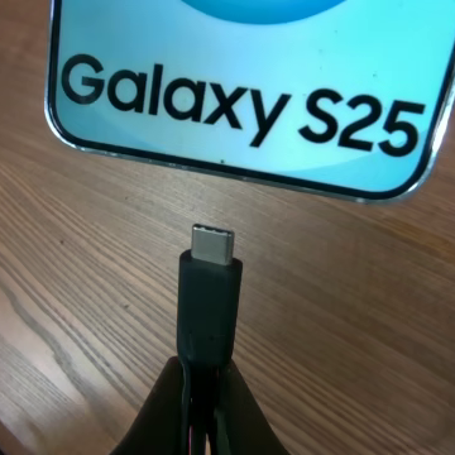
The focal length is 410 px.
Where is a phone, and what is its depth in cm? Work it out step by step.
Position in the image: (288, 94)
Opposite edges: (46, 101), (453, 101)
Size in pixels = 453 − 46 = 407 px
True size ≈ 6.7 cm
Depth = focal length × true size / size in pixels = 410 × 6.7 / 407 = 6.7 cm
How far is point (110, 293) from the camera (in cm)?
38.9
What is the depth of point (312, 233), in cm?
33.8
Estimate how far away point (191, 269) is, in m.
0.082
